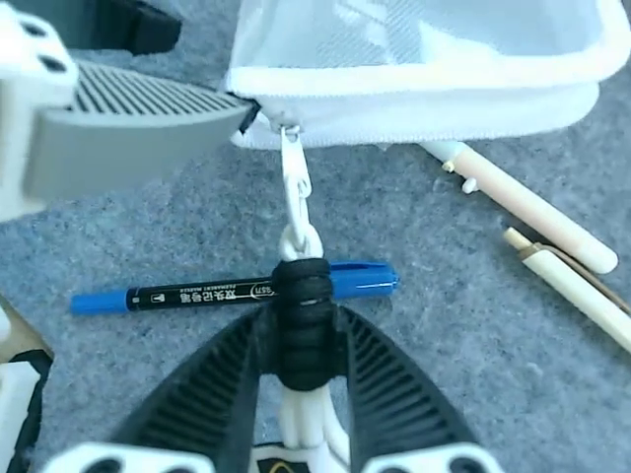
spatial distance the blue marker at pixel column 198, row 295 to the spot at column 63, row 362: 6.5 cm
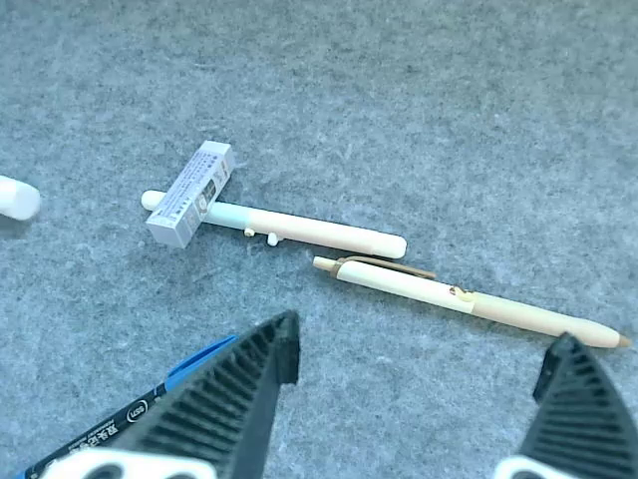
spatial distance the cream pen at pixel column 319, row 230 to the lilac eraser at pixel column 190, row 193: 6.3 cm
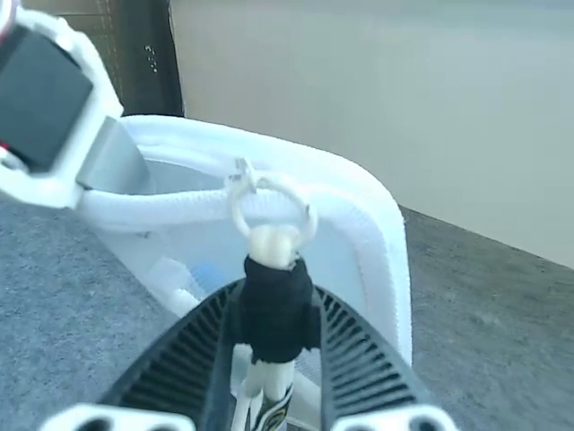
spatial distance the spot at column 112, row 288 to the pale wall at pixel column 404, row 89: 34.7 cm
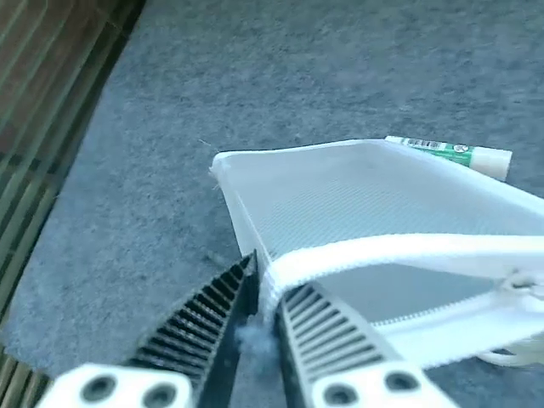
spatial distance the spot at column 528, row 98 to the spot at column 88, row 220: 41.1 cm
